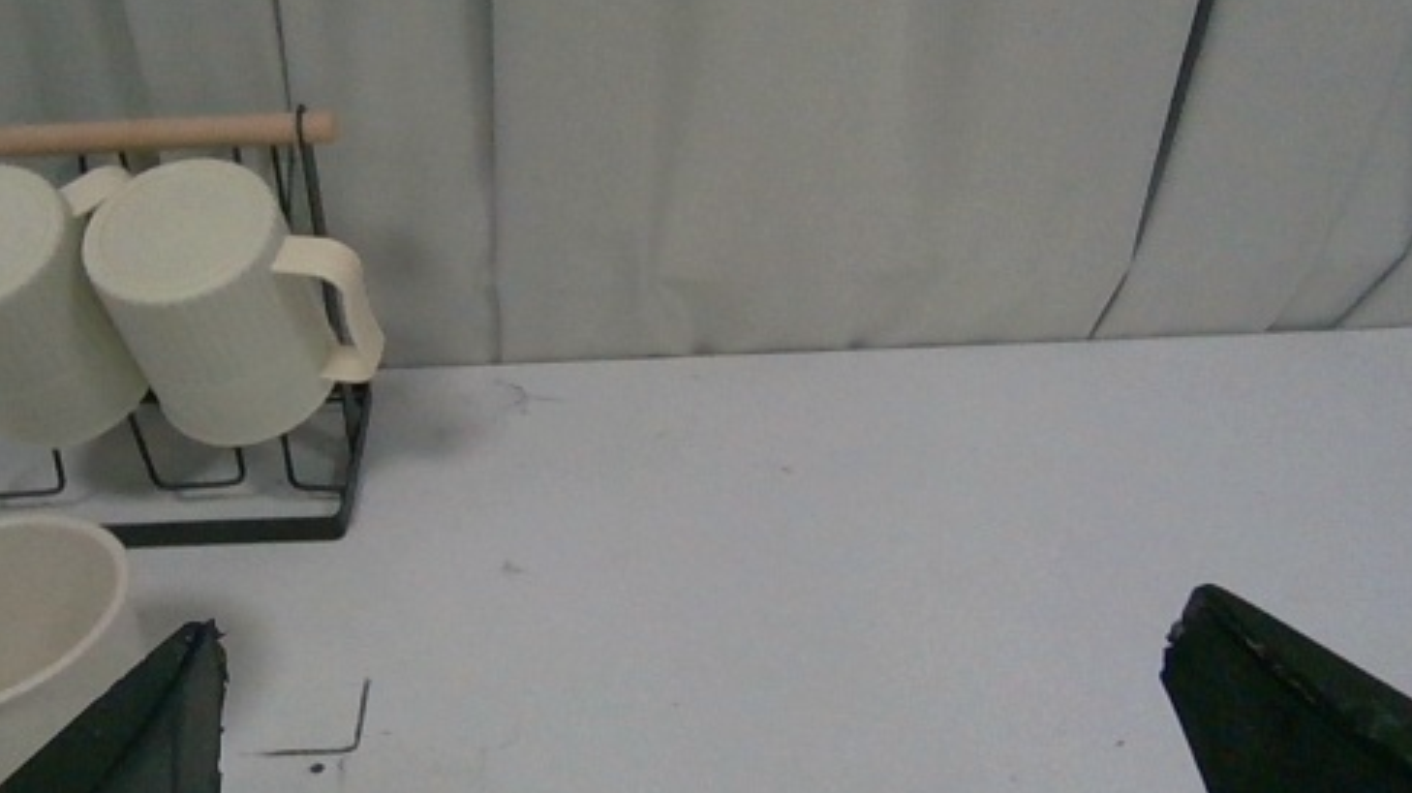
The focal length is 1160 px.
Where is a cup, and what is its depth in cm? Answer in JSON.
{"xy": [201, 280], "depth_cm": 42.1}
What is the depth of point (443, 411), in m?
0.616
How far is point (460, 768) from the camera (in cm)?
41.1
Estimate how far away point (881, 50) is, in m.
0.539
